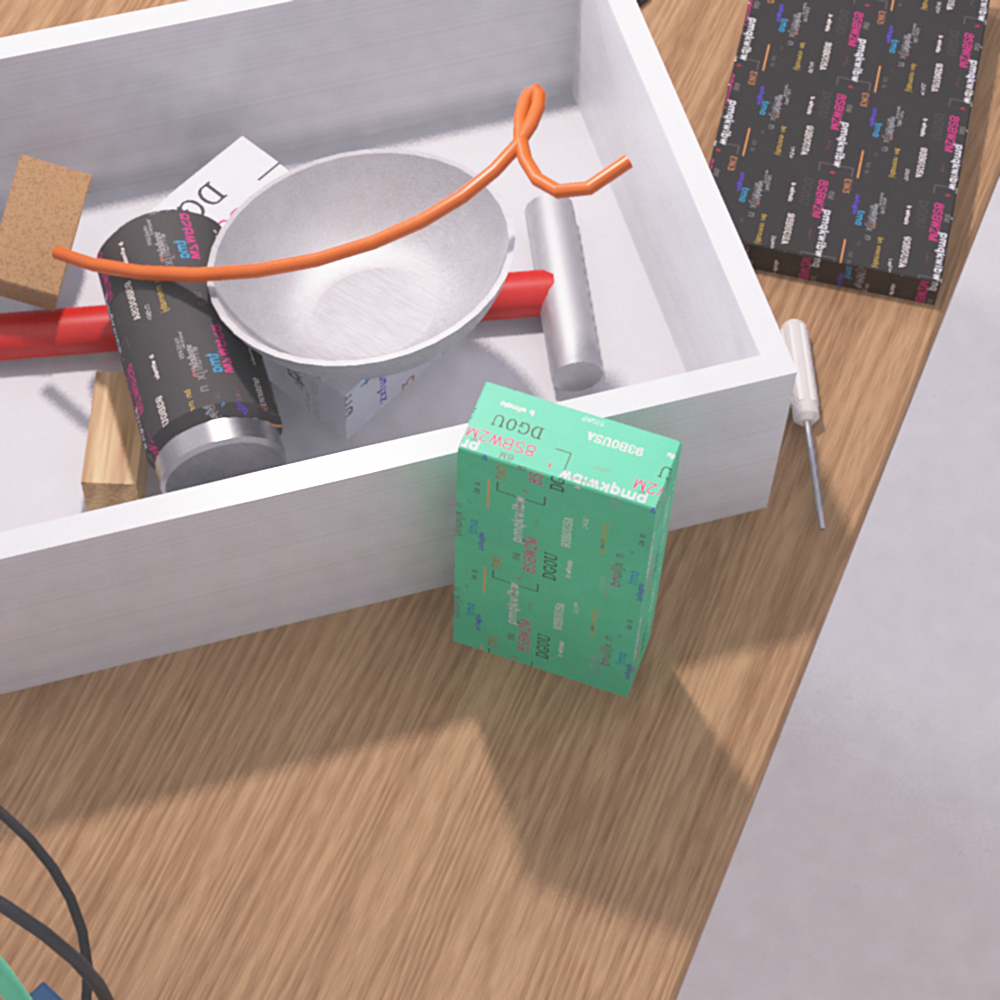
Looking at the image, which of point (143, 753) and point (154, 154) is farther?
point (154, 154)

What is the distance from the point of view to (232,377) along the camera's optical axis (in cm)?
115.7

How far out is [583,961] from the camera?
1.111 m

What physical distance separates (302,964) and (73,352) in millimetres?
351

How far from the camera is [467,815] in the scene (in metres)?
1.147

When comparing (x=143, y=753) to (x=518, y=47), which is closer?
(x=143, y=753)

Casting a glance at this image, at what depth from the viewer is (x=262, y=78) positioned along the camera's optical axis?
1296mm

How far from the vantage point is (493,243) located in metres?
1.189

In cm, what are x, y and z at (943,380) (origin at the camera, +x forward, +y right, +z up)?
(210.8, 38.1, 10.3)

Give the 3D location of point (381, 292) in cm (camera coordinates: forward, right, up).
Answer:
(121.1, -5.9, 10.2)

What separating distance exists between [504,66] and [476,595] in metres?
0.343

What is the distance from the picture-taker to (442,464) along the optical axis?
1.117 m

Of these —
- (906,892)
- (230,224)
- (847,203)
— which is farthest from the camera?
(906,892)

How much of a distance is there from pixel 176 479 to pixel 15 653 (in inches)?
4.35

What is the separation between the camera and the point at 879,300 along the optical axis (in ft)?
4.305

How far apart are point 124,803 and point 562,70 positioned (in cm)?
48.5

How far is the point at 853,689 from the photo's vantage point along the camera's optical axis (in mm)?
1947

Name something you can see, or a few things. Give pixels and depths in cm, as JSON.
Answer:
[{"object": "bowl", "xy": [371, 285], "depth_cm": 121.5}, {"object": "box", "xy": [39, 230], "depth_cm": 124.0}]
